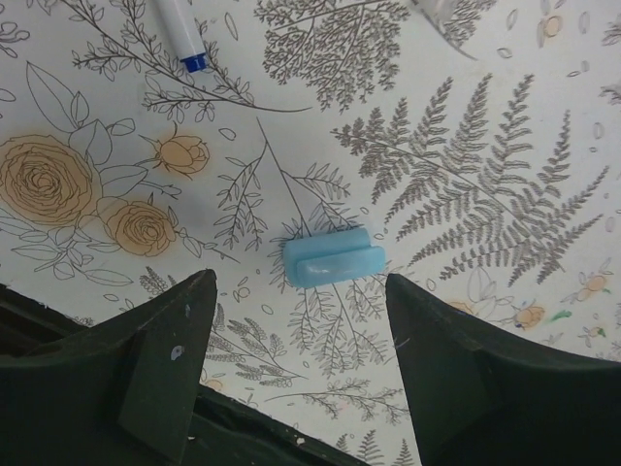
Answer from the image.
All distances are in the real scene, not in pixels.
Measure the spot at pixel x=182, y=144 to the spot at pixel x=245, y=285, straight line.
0.074 meters or so.
Measure the spot at pixel x=414, y=318 to the spot at pixel x=375, y=340, straight line.
0.116 meters or so.
Measure the spot at pixel x=94, y=179 to the spot at pixel x=381, y=72, straight line.
0.125 meters or so.
Which is nearer to us in this shot, the spot at pixel x=375, y=340 or the spot at pixel x=381, y=72?
It looks like the spot at pixel x=381, y=72 is nearer.
At what distance from the camera does the spot at pixel x=245, y=285 appear?
The spot at pixel x=245, y=285 sits about 0.189 meters away.
